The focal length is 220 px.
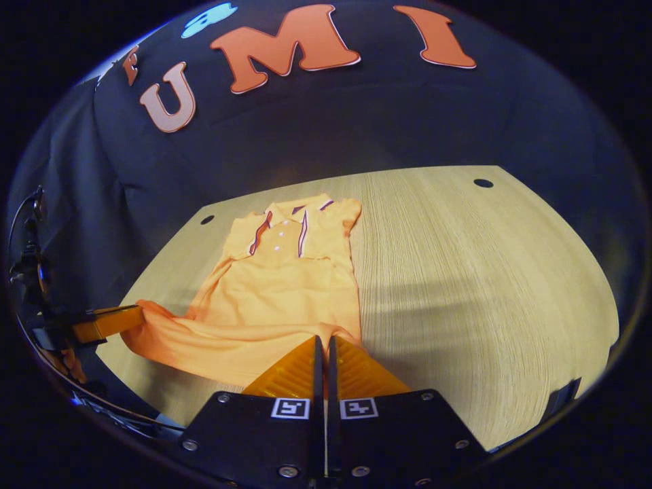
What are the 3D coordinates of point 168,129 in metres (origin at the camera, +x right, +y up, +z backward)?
(-0.538, 0.459, -0.504)

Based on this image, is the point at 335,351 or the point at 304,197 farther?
the point at 304,197

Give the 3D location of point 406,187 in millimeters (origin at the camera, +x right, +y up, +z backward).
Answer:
(197, 158, -494)

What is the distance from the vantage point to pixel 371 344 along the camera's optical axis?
21.5 cm

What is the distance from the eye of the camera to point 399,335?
0.706 ft

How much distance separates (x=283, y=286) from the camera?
1.034 feet

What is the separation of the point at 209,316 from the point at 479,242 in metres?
0.452

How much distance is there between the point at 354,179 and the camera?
60.3 cm

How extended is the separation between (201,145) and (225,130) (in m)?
0.116

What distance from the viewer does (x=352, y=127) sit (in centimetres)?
50.4

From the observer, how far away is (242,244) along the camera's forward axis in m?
0.441

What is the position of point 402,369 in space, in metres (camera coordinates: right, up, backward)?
(0.079, -0.144, -0.181)

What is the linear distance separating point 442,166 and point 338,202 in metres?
0.363

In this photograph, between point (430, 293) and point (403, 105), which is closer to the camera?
point (430, 293)

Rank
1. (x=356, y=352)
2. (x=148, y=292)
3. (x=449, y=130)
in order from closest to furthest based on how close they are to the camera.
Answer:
(x=356, y=352)
(x=148, y=292)
(x=449, y=130)

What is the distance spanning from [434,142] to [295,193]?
1.450ft

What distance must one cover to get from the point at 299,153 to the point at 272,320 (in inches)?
20.77

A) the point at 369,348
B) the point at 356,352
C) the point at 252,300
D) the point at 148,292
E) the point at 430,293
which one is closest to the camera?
the point at 356,352

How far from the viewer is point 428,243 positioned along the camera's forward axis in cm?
32.3

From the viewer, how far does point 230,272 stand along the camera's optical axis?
1.214ft

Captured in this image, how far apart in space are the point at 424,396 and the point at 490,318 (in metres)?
0.204

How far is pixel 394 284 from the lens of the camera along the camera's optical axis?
0.909ft

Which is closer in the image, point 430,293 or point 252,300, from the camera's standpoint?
point 430,293
